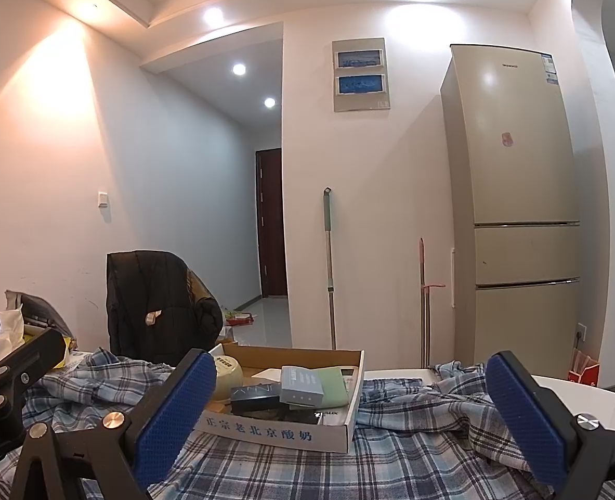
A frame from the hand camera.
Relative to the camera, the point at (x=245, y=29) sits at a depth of 184cm.
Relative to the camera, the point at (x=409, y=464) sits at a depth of 25cm.
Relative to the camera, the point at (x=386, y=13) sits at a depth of 161cm.
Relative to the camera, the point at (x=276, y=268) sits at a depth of 458cm.
